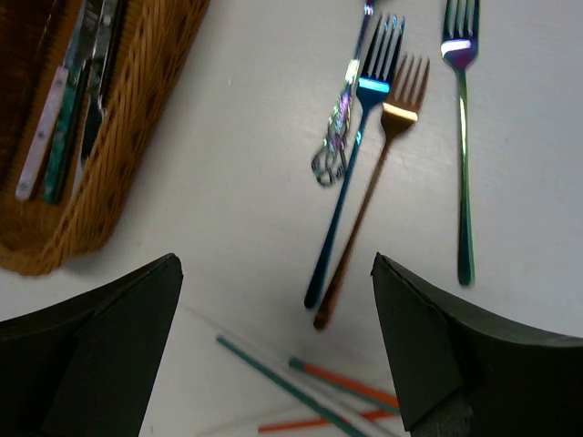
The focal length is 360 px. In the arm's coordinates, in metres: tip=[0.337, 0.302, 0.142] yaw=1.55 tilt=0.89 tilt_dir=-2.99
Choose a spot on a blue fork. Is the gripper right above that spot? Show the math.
Blue fork: at (373, 88)
Where the gripper would land: (317, 243)
Offset right in the image ≈ 0.040 m
Offset up in the image ≈ 0.111 m
Image right, in the arm's axes = (cos(yaw), sin(yaw)) = (cos(1.55), sin(1.55)) = (0.021, 1.000)
Image up, in the arm's axes = (-sin(yaw), cos(yaw)) = (-1.000, 0.021)
Move = offset right × image right + offset up × image up = 0.040 × (0.021, 1.000) + 0.111 × (-1.000, 0.021) = (-0.110, 0.042) m
Target = tip + move = (0.337, 0.302) + (-0.110, 0.042) = (0.227, 0.344) m
Distance to move = √((-0.110)² + 0.042²) = 0.118 m
Lined up (within 0.02 m)? 0.118 ≥ 0.02, so no
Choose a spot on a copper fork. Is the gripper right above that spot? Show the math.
Copper fork: at (402, 106)
Where the gripper would land: (317, 243)
Offset right in the image ≈ 0.059 m
Offset up in the image ≈ 0.095 m
Image right, in the arm's axes = (cos(yaw), sin(yaw)) = (cos(1.55), sin(1.55)) = (0.021, 1.000)
Image up, in the arm's axes = (-sin(yaw), cos(yaw)) = (-1.000, 0.021)
Move = offset right × image right + offset up × image up = 0.059 × (0.021, 1.000) + 0.095 × (-1.000, 0.021) = (-0.094, 0.061) m
Target = tip + move = (0.337, 0.302) + (-0.094, 0.061) = (0.243, 0.363) m
Distance to move = √((-0.094)² + 0.061²) = 0.112 m
Lined up (within 0.02 m)? 0.112 ≥ 0.02, so no
